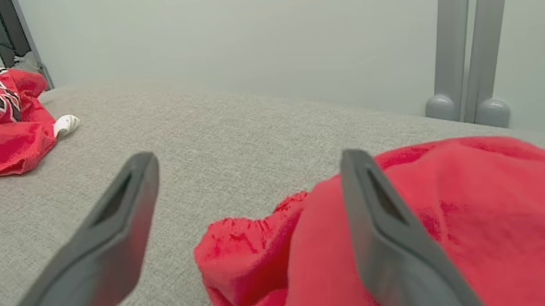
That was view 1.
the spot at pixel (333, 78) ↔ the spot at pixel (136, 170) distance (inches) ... 26.3
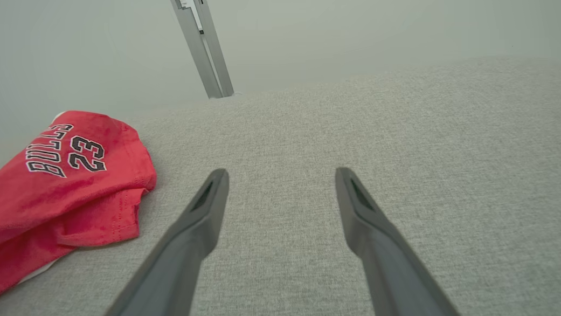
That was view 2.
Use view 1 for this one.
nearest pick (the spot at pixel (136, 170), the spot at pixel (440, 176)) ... spot at pixel (136, 170)
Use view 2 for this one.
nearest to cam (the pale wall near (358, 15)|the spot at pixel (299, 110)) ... spot at pixel (299, 110)
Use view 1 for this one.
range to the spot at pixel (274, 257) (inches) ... 6.5
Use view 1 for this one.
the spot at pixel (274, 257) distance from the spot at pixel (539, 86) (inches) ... 22.4
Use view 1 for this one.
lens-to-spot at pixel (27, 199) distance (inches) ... 13.3
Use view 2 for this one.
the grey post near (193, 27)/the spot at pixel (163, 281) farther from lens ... grey post near (193, 27)
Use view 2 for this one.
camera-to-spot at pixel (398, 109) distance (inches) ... 11.4
